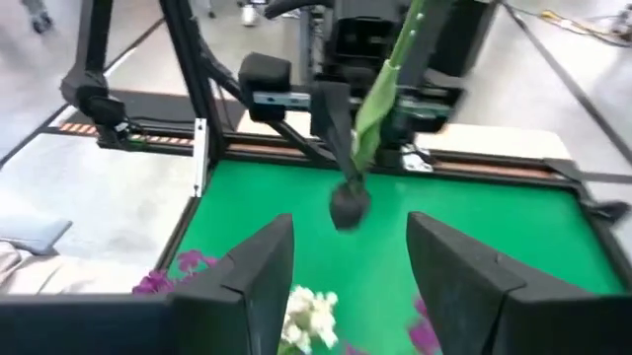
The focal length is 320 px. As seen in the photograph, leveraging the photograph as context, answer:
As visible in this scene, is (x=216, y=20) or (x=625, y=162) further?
(x=216, y=20)

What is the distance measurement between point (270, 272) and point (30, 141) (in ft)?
8.256

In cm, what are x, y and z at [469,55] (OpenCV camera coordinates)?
(120.3, -93.3, 246.9)

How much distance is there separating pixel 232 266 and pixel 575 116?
274.8cm

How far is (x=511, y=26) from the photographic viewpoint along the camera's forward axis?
3076mm

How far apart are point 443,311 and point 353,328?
1.370 feet

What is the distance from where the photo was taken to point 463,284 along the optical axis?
7.2 centimetres

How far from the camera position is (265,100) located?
265 millimetres

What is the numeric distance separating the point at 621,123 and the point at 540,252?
7.475ft

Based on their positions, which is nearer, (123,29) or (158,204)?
(158,204)

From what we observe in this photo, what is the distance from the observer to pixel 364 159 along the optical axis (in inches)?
9.38

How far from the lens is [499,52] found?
2.736 meters

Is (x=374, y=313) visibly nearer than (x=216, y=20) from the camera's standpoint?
Yes

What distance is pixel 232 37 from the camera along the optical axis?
2.816 m

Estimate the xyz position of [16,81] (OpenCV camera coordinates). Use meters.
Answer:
(-2.225, -0.700, 2.357)

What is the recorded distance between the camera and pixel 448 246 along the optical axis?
0.256ft

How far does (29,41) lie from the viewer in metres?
2.771

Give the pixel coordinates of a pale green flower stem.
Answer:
(387, 83)
